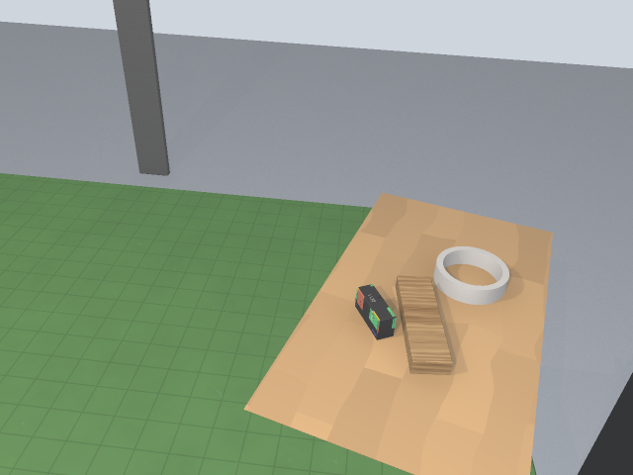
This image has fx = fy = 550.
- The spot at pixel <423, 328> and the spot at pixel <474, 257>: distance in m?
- 0.175 m.
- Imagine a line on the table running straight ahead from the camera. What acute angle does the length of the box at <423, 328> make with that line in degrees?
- 1°.
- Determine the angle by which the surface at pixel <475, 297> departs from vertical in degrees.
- 0°.
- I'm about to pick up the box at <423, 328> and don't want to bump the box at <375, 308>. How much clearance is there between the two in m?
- 0.012 m.
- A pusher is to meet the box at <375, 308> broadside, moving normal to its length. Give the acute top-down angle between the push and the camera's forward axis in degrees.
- 69°.
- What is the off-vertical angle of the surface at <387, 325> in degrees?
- 1°.
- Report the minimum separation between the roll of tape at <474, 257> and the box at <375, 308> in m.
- 0.097 m.
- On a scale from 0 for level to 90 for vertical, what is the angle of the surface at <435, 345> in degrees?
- 0°.
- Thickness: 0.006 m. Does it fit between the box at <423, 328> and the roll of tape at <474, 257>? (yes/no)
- Yes.
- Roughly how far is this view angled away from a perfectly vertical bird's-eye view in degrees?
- 55°.
